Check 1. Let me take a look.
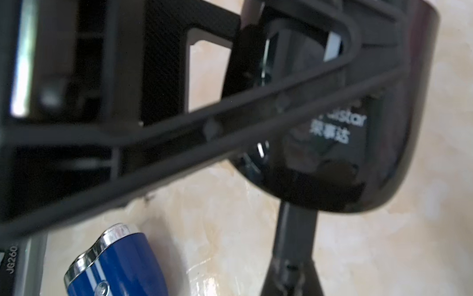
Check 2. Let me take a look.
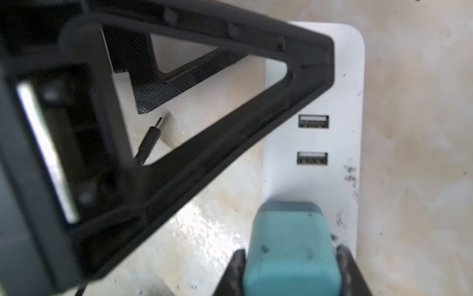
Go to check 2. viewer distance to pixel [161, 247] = 19 centimetres.
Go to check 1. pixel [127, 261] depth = 23 centimetres.
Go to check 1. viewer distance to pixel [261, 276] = 22 centimetres.
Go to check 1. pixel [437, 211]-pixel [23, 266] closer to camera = Pixel [437, 211].
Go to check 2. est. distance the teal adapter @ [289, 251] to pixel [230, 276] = 2 centimetres.
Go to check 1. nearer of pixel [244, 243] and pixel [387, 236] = Pixel [387, 236].
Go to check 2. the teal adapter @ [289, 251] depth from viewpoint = 9 centimetres.
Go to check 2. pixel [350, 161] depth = 12 centimetres.
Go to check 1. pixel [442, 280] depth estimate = 17 centimetres.
